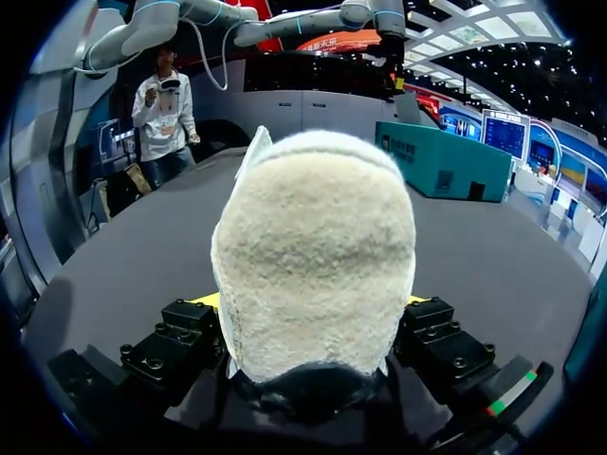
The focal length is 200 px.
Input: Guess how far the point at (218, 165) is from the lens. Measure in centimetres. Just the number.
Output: 55.6
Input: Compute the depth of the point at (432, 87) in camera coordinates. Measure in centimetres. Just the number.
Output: 362.4
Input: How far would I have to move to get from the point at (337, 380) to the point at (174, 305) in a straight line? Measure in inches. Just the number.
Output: 2.9
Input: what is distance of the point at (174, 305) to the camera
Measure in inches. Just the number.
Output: 2.8
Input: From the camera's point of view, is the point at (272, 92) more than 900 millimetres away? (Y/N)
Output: Y
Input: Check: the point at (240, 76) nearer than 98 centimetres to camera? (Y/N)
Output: N
